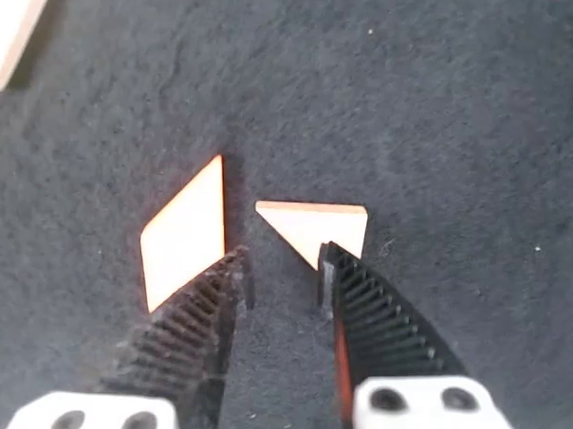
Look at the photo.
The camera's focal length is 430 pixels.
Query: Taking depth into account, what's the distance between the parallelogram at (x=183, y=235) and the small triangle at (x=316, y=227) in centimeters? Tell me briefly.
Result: Looks like 4.3 cm.
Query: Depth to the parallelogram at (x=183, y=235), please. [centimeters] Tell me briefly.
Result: About 13.4 cm.
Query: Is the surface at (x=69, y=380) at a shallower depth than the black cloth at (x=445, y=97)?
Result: No
